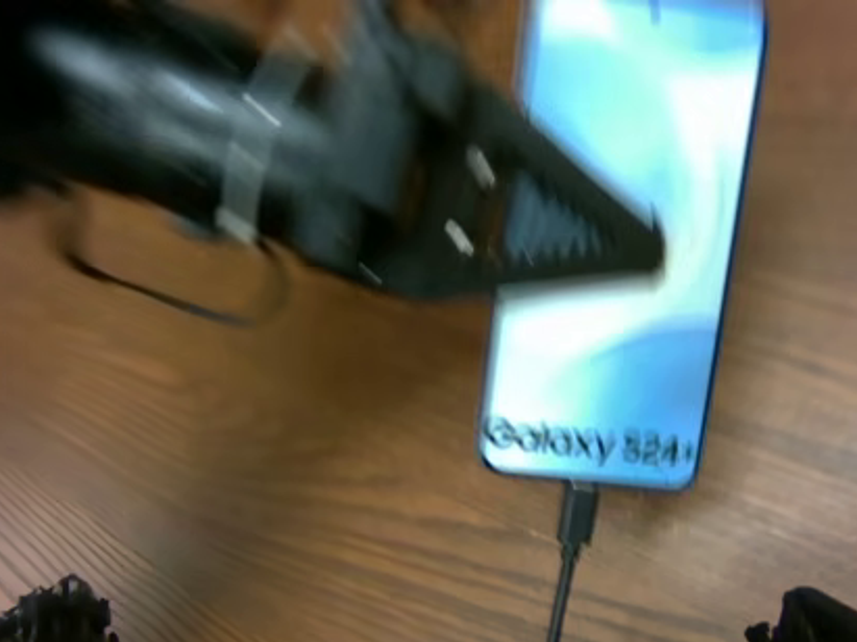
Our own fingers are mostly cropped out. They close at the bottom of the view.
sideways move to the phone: Right 58 millimeters
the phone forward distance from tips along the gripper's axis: 161 millimeters
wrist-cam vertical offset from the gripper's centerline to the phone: Up 70 millimeters
